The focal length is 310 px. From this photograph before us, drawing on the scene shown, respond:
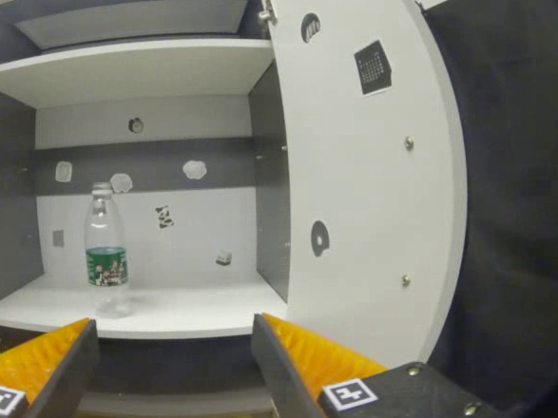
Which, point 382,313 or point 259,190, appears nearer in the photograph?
point 382,313

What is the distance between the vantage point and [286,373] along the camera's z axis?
0.10 m

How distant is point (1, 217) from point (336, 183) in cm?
53.1

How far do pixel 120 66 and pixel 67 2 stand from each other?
0.20 m

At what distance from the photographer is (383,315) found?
230 mm

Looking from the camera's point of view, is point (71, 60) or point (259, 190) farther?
point (259, 190)

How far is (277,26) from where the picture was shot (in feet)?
1.23

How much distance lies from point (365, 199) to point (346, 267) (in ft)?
0.26

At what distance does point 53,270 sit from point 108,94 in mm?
465

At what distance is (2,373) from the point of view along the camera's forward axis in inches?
2.29

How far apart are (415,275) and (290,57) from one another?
12.81 inches

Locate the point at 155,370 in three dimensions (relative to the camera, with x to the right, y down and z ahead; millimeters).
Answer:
(-222, 391, 515)

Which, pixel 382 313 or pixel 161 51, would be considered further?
pixel 161 51

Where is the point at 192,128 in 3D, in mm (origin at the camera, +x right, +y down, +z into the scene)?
(-179, -197, 616)

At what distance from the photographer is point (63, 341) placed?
0.10 meters

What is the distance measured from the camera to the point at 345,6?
0.22 m

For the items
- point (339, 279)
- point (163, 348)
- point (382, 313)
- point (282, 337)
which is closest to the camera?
point (282, 337)

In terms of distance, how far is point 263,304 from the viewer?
47.5cm

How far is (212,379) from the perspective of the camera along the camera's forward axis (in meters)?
0.52

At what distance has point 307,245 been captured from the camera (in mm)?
382

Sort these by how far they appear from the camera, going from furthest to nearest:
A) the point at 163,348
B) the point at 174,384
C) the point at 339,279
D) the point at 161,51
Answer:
1. the point at 163,348
2. the point at 174,384
3. the point at 161,51
4. the point at 339,279

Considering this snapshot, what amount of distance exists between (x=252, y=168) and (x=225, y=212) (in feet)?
0.41

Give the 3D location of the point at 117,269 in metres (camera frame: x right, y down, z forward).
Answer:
(-0.231, 0.105, 0.393)
